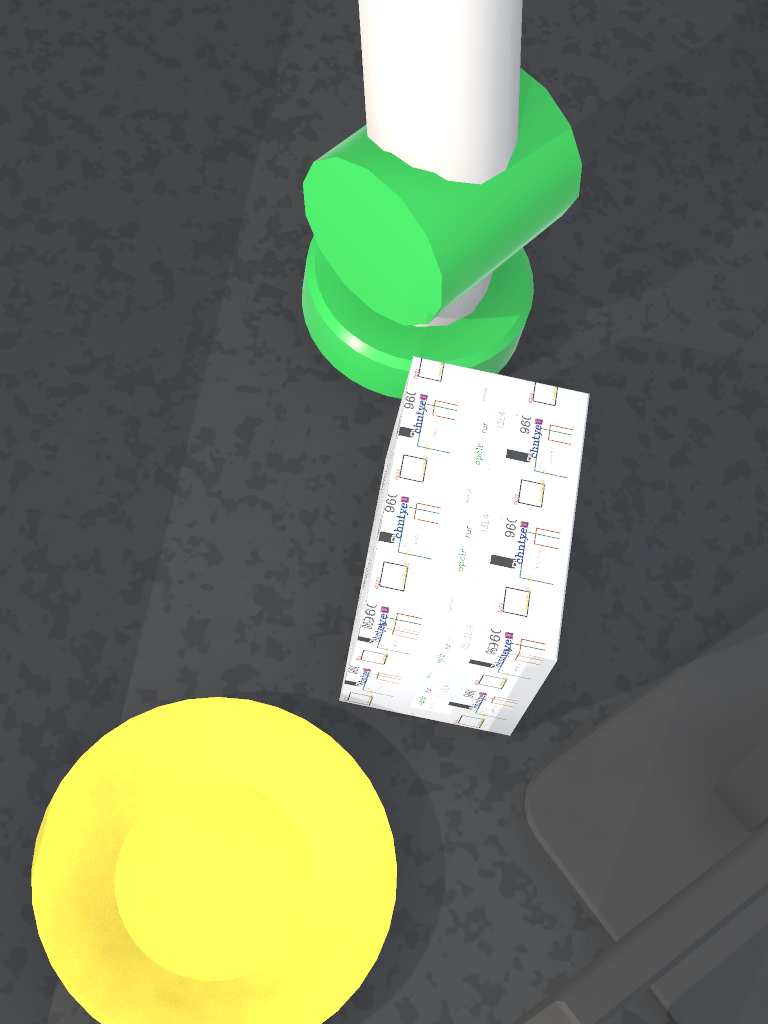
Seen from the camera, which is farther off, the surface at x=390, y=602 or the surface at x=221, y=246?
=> the surface at x=221, y=246
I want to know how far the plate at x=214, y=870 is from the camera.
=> 26.3 in
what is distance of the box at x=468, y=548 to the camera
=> 25.5 in
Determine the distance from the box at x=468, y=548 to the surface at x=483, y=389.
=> 3.1 in
